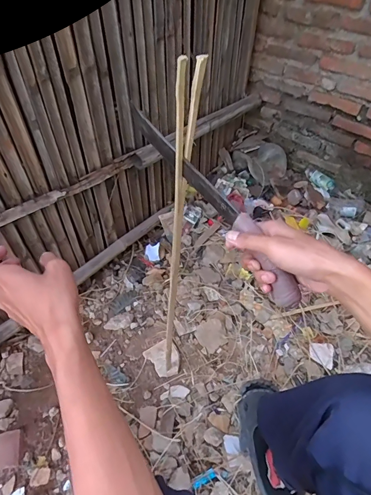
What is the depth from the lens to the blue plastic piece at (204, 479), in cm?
82.1
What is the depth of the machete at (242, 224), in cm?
49.5
